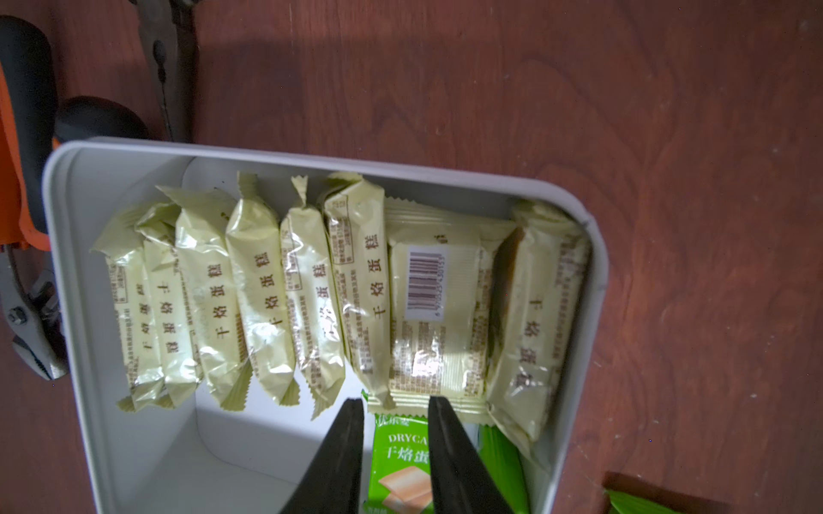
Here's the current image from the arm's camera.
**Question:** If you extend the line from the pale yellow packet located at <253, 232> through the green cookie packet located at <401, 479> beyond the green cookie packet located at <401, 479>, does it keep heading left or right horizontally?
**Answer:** right

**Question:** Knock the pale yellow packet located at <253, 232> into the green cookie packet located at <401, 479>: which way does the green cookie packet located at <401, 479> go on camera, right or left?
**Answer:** right

